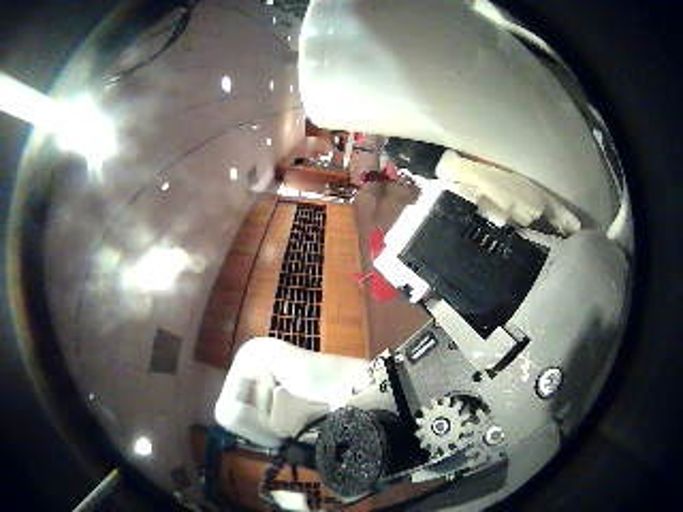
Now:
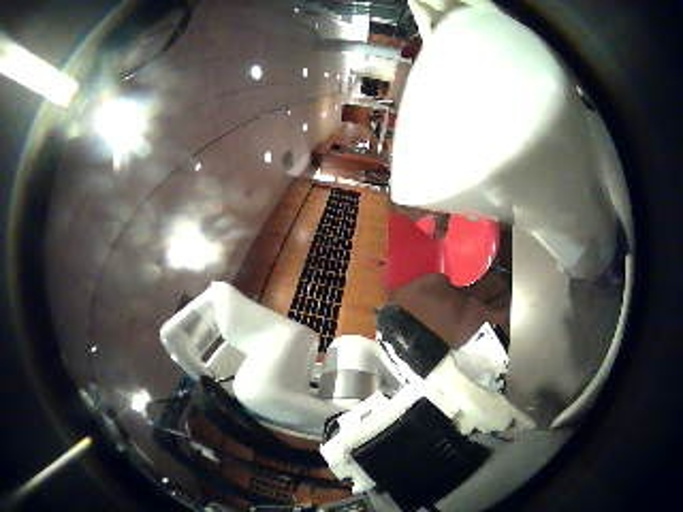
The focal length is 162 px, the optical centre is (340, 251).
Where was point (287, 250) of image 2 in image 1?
[258, 270]
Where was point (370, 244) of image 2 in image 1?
[341, 256]
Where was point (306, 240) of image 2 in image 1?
[276, 257]
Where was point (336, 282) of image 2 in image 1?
[312, 298]
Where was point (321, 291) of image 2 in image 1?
[298, 308]
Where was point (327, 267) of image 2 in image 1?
[302, 284]
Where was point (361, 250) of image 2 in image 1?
[333, 263]
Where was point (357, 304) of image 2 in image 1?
[337, 318]
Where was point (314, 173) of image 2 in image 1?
[278, 189]
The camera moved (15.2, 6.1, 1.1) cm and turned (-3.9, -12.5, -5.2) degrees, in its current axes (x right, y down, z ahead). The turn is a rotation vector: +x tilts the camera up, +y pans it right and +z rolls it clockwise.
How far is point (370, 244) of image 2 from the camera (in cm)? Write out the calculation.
Same point in image 1: (341, 256)
Lens distortion: small
With the camera's turn undone = (341, 256) rotated by (3.9, 12.5, 5.2) degrees = (377, 247)
Disparity in x = 377 - 370 = 7 px, too small to triangulate
Depth by eye ~ 349.0 cm
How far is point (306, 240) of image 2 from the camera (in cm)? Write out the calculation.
Same point in image 1: (276, 257)
Lens distortion: small
With the camera's turn undone = (276, 257) rotated by (3.9, 12.5, 5.2) degrees = (314, 242)
Disparity in x = 314 - 306 = 8 px, too small to triangulate
Depth by eye ~ 343.1 cm
